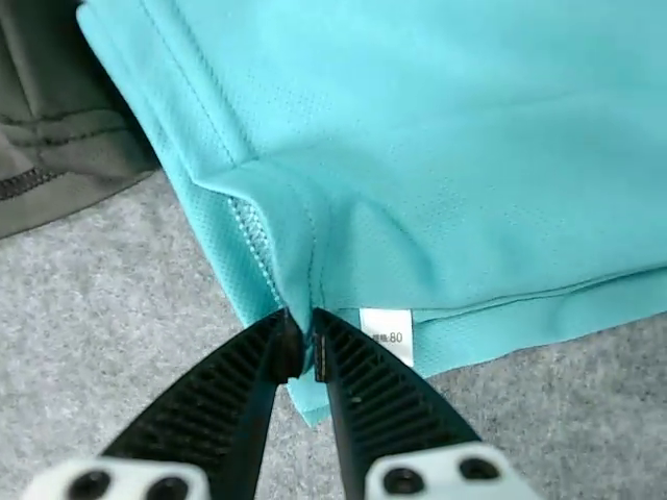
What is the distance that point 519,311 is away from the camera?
0.448 ft

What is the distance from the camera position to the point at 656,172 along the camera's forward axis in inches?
4.88

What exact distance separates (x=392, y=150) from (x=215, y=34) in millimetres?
58

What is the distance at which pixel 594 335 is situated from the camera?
0.143 metres

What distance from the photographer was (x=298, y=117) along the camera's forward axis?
13.4 cm

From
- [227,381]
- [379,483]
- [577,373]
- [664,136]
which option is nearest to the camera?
[379,483]

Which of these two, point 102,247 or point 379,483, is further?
point 102,247

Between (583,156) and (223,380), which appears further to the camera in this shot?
(583,156)

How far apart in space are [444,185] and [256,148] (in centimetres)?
5.4

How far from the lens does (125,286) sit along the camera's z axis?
16.2 centimetres

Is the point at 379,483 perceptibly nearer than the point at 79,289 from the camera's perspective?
Yes

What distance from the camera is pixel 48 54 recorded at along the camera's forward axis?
0.433 ft

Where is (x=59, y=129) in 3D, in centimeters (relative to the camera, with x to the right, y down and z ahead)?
(-7.4, -3.3, 13.5)

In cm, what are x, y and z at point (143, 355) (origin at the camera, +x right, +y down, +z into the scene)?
(-6.2, 3.9, 16.7)

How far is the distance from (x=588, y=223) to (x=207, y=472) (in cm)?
11.1

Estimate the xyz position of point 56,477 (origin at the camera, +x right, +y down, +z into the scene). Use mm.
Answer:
(-39, 34, 70)

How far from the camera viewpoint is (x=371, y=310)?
0.140 m

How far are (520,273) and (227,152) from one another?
0.088 metres

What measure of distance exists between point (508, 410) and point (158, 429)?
113 mm

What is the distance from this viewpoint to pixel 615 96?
4.83 inches

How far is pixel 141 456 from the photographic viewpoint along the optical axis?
7.8cm

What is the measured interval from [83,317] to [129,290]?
0.069ft

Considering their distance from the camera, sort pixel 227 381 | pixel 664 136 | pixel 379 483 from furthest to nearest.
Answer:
pixel 664 136, pixel 227 381, pixel 379 483
